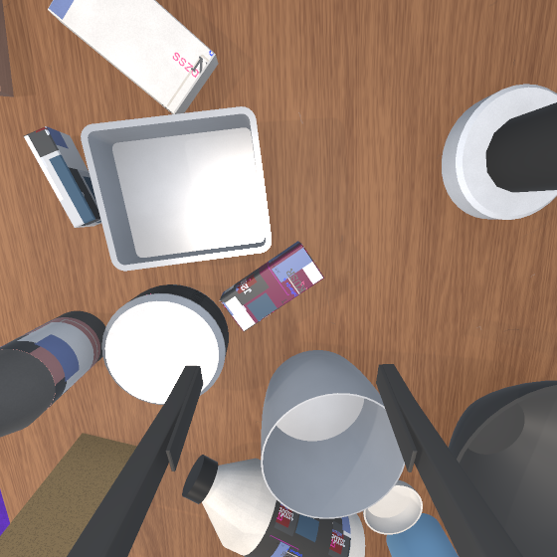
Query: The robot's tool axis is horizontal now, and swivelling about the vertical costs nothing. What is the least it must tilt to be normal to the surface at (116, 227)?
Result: About 0 deg.
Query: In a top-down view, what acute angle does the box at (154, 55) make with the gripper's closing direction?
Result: About 40 deg.
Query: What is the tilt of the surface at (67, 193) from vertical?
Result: About 90 deg.
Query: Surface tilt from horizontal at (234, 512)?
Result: About 37 deg.
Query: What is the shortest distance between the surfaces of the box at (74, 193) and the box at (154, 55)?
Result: About 55mm.
